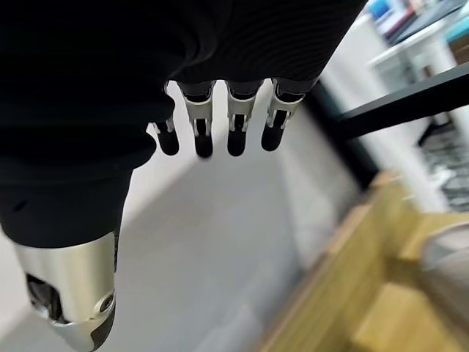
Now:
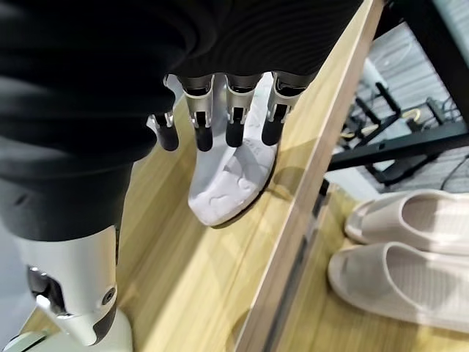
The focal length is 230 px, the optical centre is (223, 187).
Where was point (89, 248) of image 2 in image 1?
on the gripper
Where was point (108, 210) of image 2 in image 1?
on the gripper
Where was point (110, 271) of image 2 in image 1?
on the gripper
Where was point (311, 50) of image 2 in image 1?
on the gripper
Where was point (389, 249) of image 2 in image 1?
out of view
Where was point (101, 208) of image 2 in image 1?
on the gripper
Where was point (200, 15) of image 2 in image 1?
on the gripper
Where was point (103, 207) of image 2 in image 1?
on the gripper
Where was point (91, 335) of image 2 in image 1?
on the gripper
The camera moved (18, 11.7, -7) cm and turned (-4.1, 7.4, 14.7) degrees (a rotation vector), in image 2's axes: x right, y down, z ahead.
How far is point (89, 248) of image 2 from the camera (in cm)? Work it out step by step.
Same point in image 1: it moves with the camera, so can't triangulate
Depth by eye ≈ 6.4 cm
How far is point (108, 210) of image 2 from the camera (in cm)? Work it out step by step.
Same point in image 1: it moves with the camera, so can't triangulate
Depth by eye ≈ 6.2 cm
